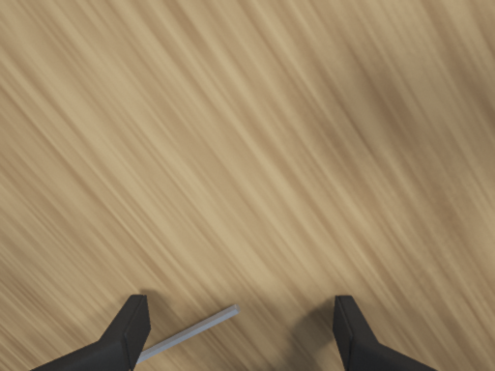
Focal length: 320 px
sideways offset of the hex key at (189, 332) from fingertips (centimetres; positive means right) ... -2.1
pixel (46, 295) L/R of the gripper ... left
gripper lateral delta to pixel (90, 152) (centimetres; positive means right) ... -5.4
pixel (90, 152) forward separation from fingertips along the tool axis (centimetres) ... 0.7
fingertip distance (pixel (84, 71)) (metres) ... 0.104
